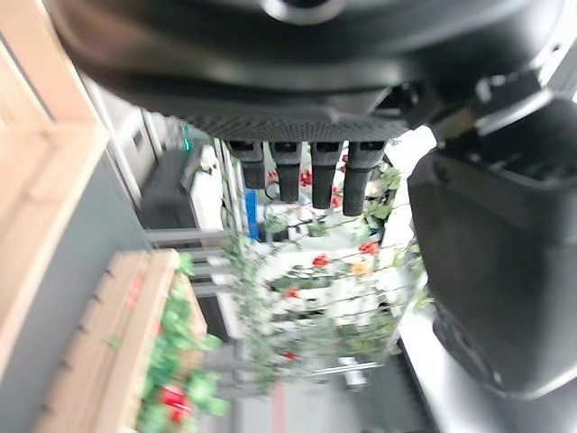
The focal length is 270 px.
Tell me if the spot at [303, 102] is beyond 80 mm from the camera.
no

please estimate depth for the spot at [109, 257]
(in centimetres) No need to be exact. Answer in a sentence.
The spot at [109, 257] has a depth from the camera of 62 cm.

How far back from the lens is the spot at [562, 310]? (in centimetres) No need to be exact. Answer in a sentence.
From the viewpoint of this photo, the spot at [562, 310] is 7 cm away.

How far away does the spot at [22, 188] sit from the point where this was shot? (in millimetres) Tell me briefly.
The spot at [22, 188] sits 368 mm from the camera.

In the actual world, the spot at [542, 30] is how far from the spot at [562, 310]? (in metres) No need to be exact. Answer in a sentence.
The vector from the spot at [542, 30] to the spot at [562, 310] has a length of 0.07 m.

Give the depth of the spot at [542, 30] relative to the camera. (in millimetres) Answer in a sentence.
From where the picture was taken, the spot at [542, 30] is about 48 mm away.

